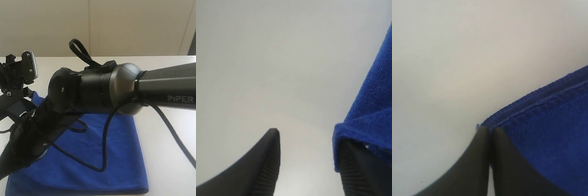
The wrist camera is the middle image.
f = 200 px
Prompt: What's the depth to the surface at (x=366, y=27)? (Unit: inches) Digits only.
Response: 6.7

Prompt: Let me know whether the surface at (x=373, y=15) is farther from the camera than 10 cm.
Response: yes

